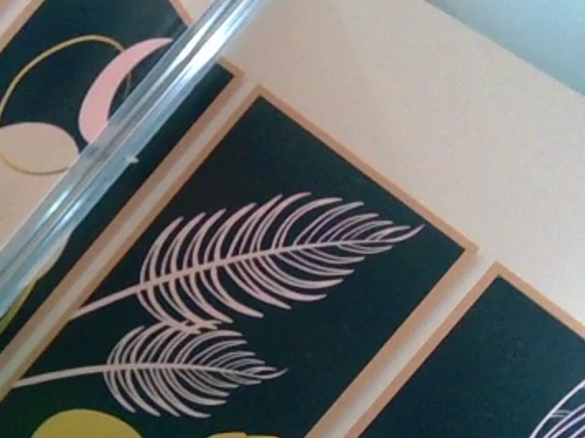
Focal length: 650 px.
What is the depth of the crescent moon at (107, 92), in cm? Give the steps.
True span ≈ 13.6 cm
Edges: (79, 130), (148, 39)
Span in pixels = sqrt((148 - 79)^2 + (130 - 39)^2) = 114 px
Depth = focal length * true span / span in pixels = 650 * 13.6 / 114 = 77.5 cm
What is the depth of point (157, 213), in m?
0.818
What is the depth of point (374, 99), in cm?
76.7
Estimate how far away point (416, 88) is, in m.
0.755
